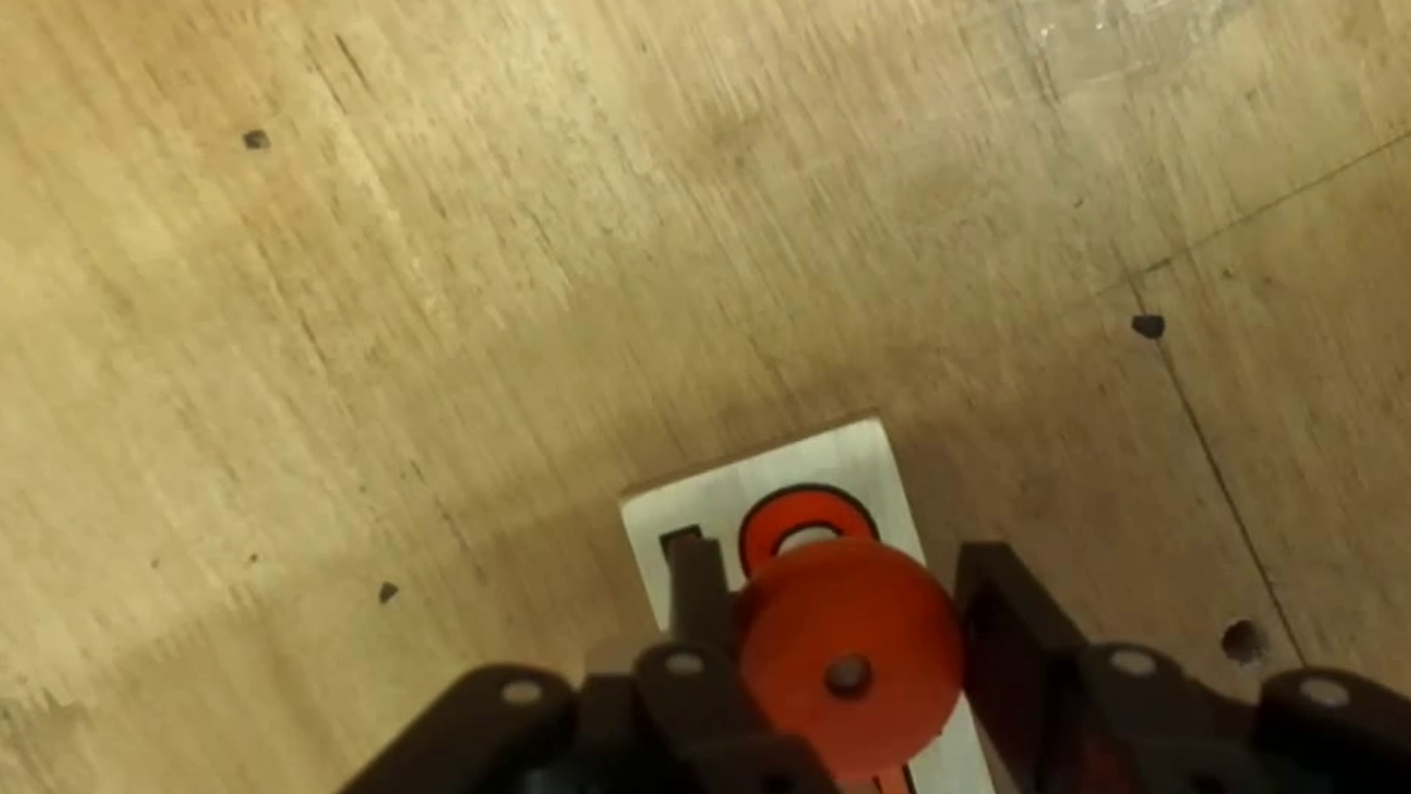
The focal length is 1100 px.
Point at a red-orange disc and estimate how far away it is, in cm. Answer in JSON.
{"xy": [843, 603], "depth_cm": 16.1}
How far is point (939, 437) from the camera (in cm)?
22.1
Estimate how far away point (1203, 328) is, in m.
0.219
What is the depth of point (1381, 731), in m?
0.111
